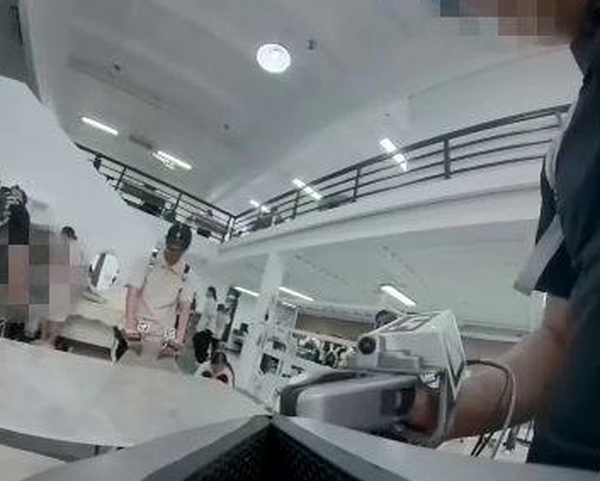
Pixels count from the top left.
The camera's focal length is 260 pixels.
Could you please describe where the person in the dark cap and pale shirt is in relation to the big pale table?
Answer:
The person in the dark cap and pale shirt is standing next to the big pale table.
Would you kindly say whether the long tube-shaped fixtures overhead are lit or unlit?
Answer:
They are lit.
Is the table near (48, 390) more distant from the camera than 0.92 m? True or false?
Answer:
false
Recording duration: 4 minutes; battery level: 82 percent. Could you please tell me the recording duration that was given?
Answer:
The recording duration given is 4 minutes.
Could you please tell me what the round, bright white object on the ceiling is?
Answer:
A ceiling light.
